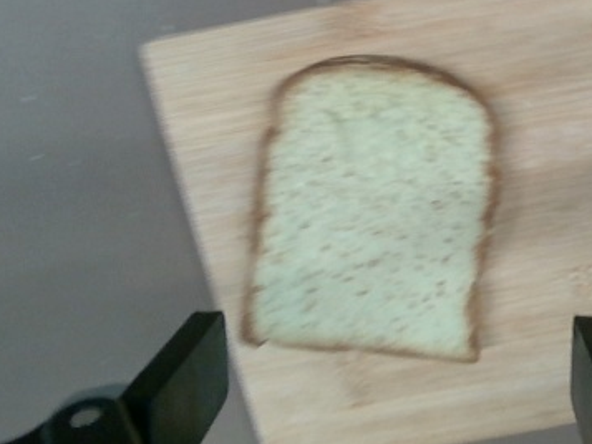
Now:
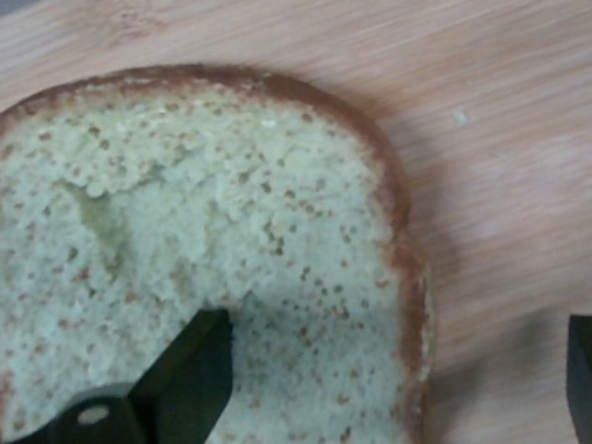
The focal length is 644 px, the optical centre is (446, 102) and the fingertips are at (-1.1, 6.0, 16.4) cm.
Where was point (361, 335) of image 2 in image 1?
[464, 207]
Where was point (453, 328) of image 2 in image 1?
[503, 213]
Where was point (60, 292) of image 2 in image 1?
[314, 166]
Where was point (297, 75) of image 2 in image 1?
[447, 70]
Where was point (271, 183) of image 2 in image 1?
[435, 125]
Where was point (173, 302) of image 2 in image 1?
[371, 179]
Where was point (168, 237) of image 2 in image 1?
[374, 145]
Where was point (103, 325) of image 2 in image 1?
[332, 186]
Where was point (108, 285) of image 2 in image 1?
[339, 166]
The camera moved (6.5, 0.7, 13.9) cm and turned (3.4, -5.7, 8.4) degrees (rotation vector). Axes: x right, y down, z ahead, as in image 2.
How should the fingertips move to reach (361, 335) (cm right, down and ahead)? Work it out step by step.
Same point in image 1: (464, 207)
Lens distortion: small
Without the rotation = (464, 207) rotated by (-3.4, 5.7, -8.4) degrees = (547, 239)
Shift in x = 547 - 361 = 186 px
Pixels from centre = 547 - 446 = 101 px
Depth = (focal length * move right - pixels from centre * move ahead) / shift = (644 * 6.5 - 101 * 13.9) / 186 = (4186 - 1403.9) / 186 = 2782.1 / 186 = 15.0 cm
Right of the camera = (x - centre x) * depth / focal length = (361 - 446) * 15.0 / 644 = -2.0 cm
Down from the camera = (y - centre y) * depth / focal length = (335 - 102) * 15.0 / 644 = 5.4 cm
From the fingertips = (right, down, depth) - fingertips = (-2.0, 5.4, 15.0) - (-1.1, 6.0, 16.4) = (-0.9, -0.6, -1.4) cm
Would closing now pinch that exact spot? yes
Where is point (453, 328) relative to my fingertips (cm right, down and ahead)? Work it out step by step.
Same point in image 1: (503, 213)
Lens distortion: small
Without the rotation = (503, 213) rotated by (-3.4, 5.7, -8.4) degrees = (588, 240)
Shift in x = 588 - 453 = 135 px
Pixels from centre = 588 - 446 = 142 px
Depth = (focal length * move right - pixels from centre * move ahead) / shift = (644 * 6.5 - 142 * 13.9) / 135 = (4186 - 1973.8) / 135 = 2212.2 / 135 = 16.4 cm
Right of the camera = (x - centre x) * depth / focal length = (453 - 446) * 16.4 / 644 = 0.2 cm
Down from the camera = (y - centre y) * depth / focal length = (328 - 102) * 16.4 / 644 = 5.8 cm
From the fingertips = (right, down, depth) - fingertips = (0.2, 5.8, 16.4) - (-1.1, 6.0, 16.4) = (1.3, -0.2, 0.0) cm
Would closing now pinch that exact spot? yes
